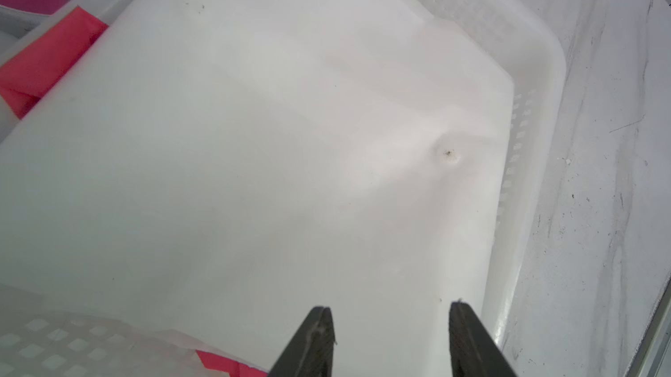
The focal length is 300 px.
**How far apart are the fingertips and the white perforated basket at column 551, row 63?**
23.2 centimeters

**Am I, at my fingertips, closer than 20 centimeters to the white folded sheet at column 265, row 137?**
yep

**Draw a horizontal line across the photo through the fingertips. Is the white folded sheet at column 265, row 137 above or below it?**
above

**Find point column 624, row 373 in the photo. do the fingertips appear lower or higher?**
higher

